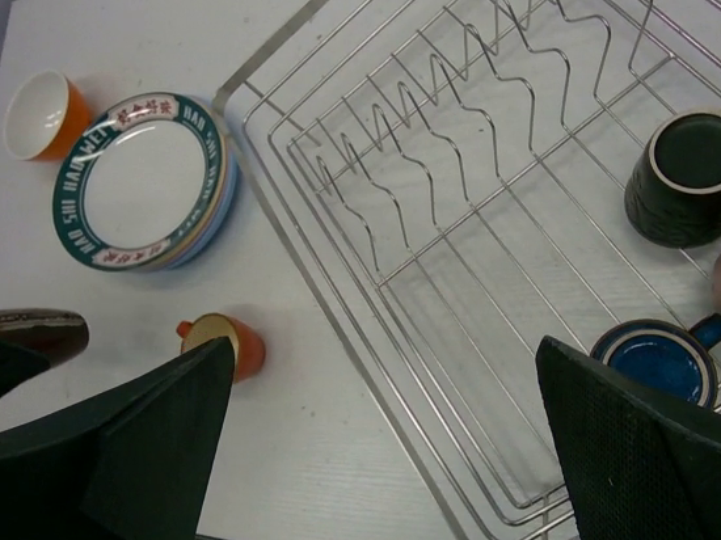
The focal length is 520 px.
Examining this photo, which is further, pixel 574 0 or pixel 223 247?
pixel 223 247

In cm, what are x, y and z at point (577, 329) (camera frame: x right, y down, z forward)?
(15.8, 4.3, 36.7)

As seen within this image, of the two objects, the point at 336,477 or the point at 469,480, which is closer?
the point at 469,480

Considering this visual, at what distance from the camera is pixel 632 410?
86 mm

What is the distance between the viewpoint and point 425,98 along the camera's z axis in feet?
1.500

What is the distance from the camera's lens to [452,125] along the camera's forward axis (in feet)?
1.448

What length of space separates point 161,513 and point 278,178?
43.7 centimetres

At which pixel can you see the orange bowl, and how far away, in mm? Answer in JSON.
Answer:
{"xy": [39, 113], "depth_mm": 665}

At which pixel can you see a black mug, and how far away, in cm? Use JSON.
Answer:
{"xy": [688, 171], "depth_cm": 26.1}

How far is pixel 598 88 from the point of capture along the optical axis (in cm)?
39.2

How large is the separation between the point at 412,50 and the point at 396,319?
0.248 m

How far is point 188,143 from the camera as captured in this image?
54.4cm

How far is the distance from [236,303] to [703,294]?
0.392 meters

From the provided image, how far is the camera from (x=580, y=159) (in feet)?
1.276

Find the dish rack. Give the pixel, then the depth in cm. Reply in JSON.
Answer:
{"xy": [480, 274], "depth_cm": 40.7}

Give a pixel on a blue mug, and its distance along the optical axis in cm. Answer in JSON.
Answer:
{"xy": [657, 357], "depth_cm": 25.3}

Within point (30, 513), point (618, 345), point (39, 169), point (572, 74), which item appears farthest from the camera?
point (39, 169)

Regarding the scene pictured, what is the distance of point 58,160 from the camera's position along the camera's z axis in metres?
0.679

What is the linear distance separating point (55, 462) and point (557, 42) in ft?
1.484

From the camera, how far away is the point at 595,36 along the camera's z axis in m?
0.401

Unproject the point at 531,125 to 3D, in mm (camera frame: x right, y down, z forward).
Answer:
(137, -116, 405)

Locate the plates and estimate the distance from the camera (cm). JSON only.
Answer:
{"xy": [146, 185], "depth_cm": 55.2}
